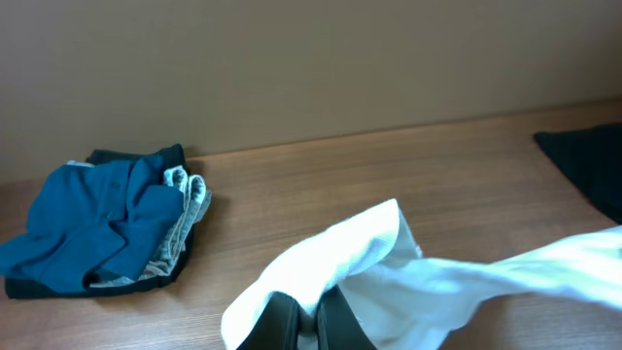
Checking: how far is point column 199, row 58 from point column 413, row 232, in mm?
~468 mm.

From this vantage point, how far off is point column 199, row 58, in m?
~0.527 m.

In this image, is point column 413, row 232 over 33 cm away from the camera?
Yes.

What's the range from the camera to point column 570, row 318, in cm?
~44.0 cm.

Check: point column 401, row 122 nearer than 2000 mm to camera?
Yes.

